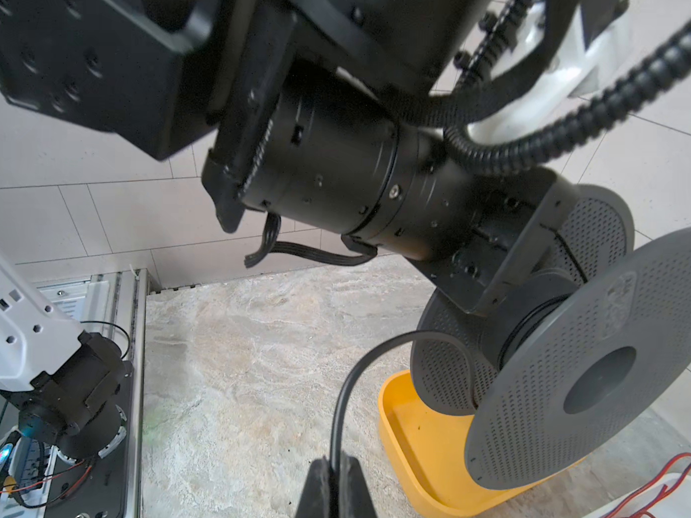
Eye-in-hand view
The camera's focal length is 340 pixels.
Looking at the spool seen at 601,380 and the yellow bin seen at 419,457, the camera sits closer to the spool.
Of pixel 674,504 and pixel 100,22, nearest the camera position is pixel 100,22.
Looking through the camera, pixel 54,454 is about 36cm away.
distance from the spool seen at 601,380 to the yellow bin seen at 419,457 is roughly 27cm
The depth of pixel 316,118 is 11cm.
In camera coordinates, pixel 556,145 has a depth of 10cm.
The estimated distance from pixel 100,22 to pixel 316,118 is 6cm.
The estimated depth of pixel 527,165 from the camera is 11cm.
